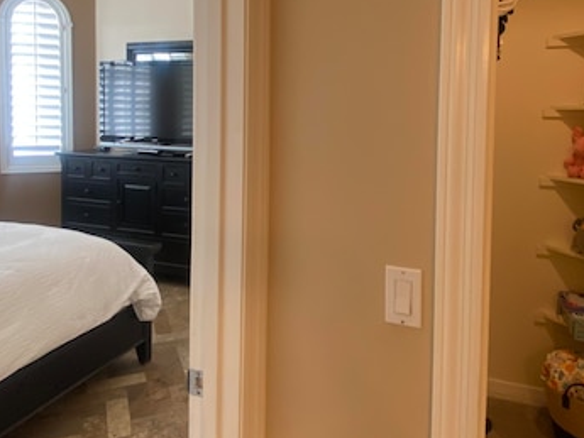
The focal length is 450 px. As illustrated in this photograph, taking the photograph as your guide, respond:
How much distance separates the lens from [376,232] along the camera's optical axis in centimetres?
84

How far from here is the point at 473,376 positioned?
0.82m

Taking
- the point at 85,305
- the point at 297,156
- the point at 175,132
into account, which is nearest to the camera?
the point at 297,156

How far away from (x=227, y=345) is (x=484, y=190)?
54cm

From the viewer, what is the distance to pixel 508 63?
7.03 ft

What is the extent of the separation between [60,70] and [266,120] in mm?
4300

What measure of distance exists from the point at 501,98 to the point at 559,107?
0.85 ft

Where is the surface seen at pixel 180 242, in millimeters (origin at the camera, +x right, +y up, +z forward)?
(-924, -166, 3843)

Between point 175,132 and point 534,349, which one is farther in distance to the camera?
point 175,132

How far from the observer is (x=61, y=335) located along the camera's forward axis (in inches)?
83.7

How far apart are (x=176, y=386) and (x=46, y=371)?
670 millimetres

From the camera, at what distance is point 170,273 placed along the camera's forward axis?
3.99 meters

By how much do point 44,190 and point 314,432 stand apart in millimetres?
4317

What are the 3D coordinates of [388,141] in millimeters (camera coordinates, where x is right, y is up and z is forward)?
(174, 144, 803)

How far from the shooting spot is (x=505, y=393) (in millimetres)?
2475

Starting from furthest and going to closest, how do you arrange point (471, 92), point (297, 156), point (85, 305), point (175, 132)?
point (175, 132) > point (85, 305) > point (297, 156) > point (471, 92)

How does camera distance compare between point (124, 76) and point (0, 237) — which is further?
point (124, 76)

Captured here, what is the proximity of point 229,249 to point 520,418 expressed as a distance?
2.11 m

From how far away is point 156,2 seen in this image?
4076 millimetres

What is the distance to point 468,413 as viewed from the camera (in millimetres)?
830

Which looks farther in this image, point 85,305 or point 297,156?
point 85,305

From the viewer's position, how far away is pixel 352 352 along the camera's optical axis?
0.90 meters

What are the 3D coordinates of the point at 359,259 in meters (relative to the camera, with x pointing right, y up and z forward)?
(0.13, -0.07, 0.87)
